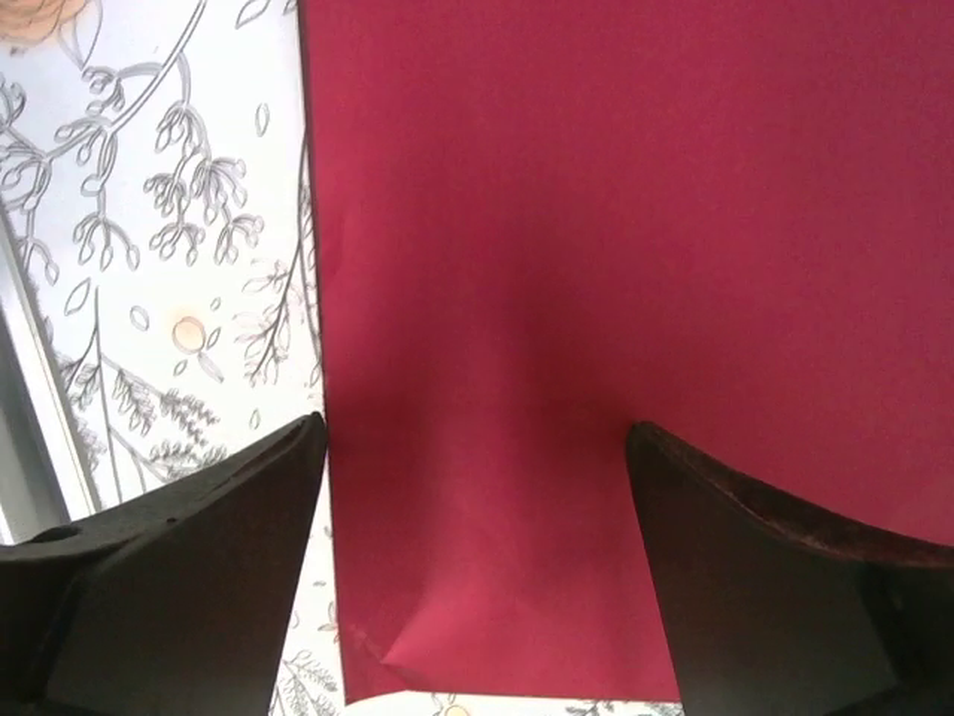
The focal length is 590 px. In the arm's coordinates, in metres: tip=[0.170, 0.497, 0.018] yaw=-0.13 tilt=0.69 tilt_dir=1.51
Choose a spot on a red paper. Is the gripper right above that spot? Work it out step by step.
Red paper: at (607, 215)
Going straight down, the gripper lands at: (474, 424)
Offset right in the picture ≈ 0.032 m
Offset up in the picture ≈ 0.055 m
Picture right, in the arm's axes = (cos(yaw), sin(yaw)) = (cos(-0.13), sin(-0.13)) = (0.992, -0.130)
Picture up, in the arm's axes = (-sin(yaw), cos(yaw)) = (0.130, 0.992)
Move = offset right × picture right + offset up × picture up = 0.032 × (0.992, -0.130) + 0.055 × (0.130, 0.992) = (0.039, 0.050) m
Target = tip + move = (0.170, 0.497) + (0.039, 0.050) = (0.209, 0.547) m
Distance to move = √(0.039² + 0.050²) = 0.063 m
Lined up (within 0.02 m)? 0.063 ≥ 0.02, so no
